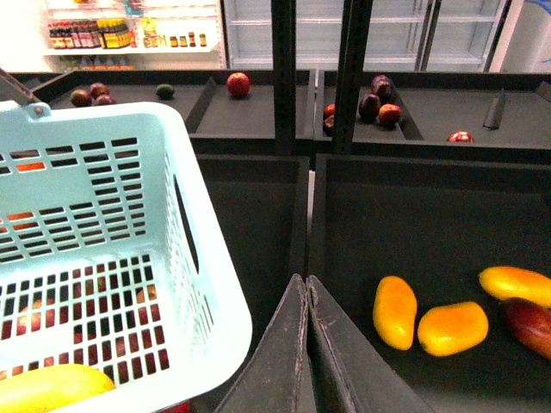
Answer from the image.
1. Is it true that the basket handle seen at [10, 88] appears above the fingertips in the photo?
Yes.
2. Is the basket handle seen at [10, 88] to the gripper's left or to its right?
Left.
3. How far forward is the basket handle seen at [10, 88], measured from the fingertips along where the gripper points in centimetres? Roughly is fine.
22 cm.
